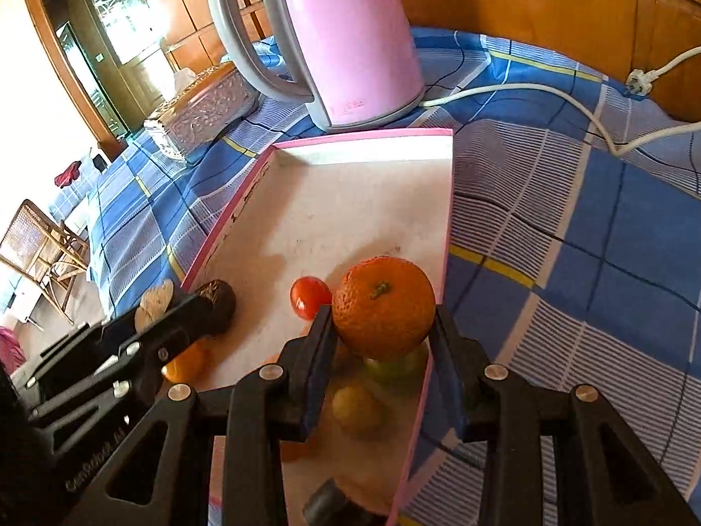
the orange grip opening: 4 cm
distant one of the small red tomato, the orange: the small red tomato
